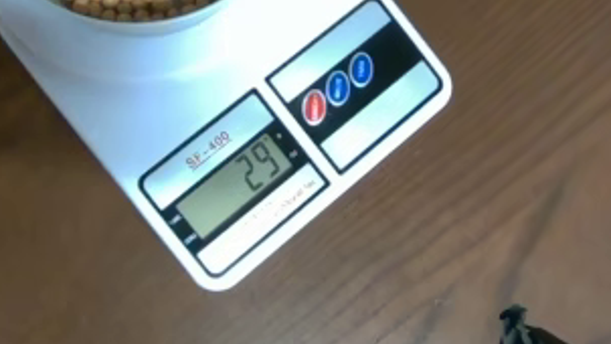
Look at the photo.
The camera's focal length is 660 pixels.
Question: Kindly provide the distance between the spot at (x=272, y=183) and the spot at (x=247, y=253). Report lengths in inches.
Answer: About 1.3 inches

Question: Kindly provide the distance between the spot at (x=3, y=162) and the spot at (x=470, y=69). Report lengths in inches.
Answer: About 9.1 inches

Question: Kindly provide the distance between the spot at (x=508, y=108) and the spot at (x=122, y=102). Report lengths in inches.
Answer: About 7.4 inches

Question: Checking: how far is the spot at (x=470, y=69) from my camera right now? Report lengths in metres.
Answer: About 0.335 metres

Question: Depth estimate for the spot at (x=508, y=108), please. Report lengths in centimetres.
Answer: About 33.6 centimetres

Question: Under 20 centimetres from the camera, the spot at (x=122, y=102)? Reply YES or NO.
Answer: NO

